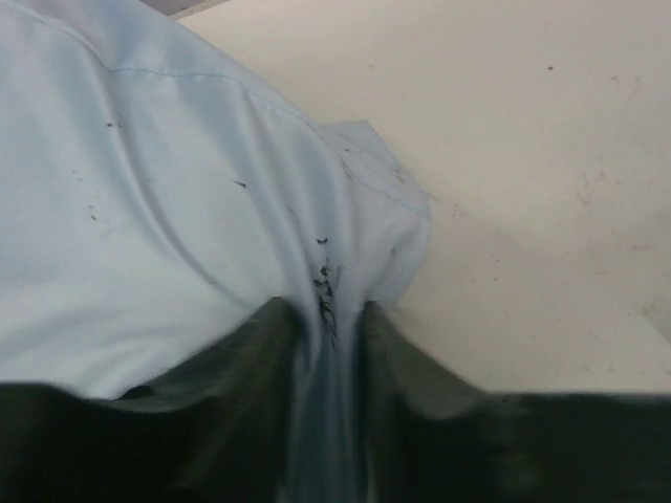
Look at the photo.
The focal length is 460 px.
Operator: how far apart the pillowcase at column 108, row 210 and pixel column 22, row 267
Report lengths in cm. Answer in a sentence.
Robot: A string stretched from the pillowcase at column 108, row 210 to pixel column 22, row 267 would measure 7.0 cm.
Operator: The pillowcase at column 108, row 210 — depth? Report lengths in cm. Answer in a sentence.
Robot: The pillowcase at column 108, row 210 is at a depth of 26.2 cm.
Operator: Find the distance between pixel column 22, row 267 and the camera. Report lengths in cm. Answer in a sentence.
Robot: Pixel column 22, row 267 lies at roughly 27.5 cm from the camera.
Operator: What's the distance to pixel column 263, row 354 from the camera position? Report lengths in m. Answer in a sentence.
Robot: From the viewpoint of this photo, pixel column 263, row 354 is 0.099 m away.
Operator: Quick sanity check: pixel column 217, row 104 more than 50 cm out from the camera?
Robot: no
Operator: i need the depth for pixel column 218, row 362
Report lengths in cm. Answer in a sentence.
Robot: Looking through the camera, pixel column 218, row 362 is about 9.2 cm away.
